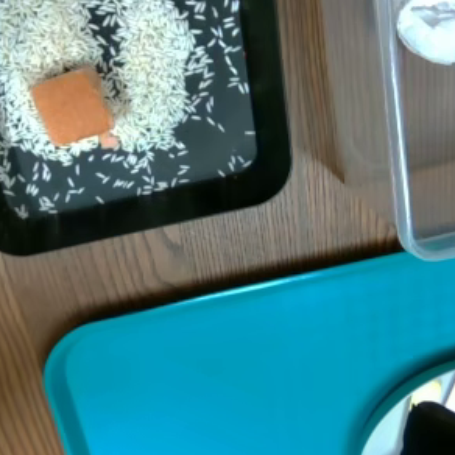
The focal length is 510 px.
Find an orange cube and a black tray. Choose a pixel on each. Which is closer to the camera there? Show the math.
Orange cube: at (67, 98), depth ≈ 28.1 cm
Black tray: at (24, 237), depth ≈ 32.5 cm
Comparison: 28.1 < 32.5
Closer: orange cube
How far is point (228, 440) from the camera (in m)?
0.413
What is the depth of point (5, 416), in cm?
38.5
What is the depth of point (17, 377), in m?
0.374
